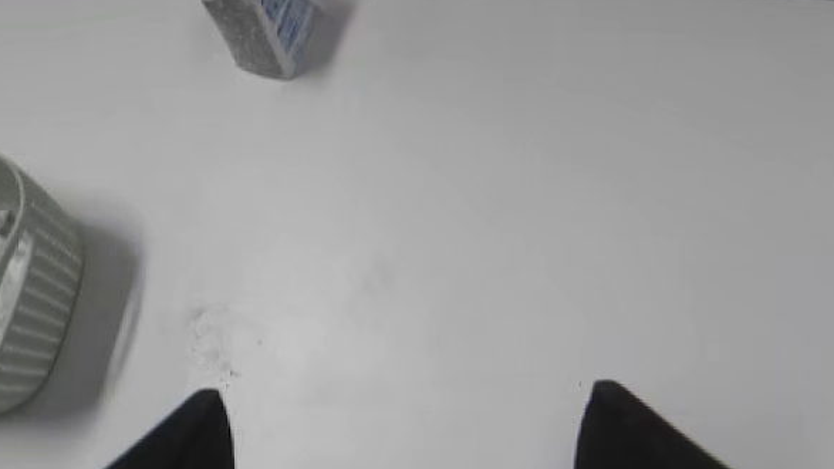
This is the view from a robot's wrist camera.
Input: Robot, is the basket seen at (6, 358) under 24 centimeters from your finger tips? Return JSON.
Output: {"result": false}
